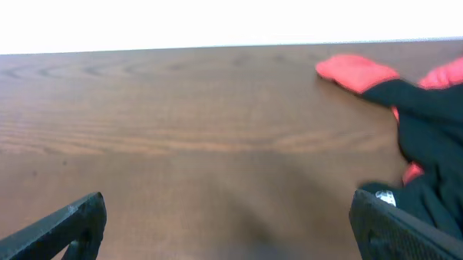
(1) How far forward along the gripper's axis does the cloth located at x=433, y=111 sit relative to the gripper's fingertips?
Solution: roughly 259 millimeters
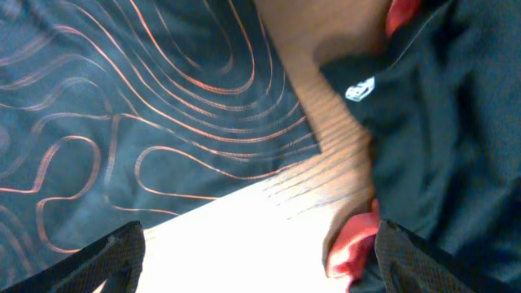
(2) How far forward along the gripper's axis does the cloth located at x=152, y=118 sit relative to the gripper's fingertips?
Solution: roughly 112 millimeters
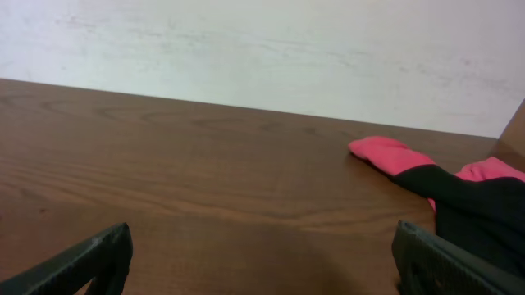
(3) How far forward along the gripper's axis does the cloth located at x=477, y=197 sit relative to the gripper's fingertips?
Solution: roughly 226 millimeters
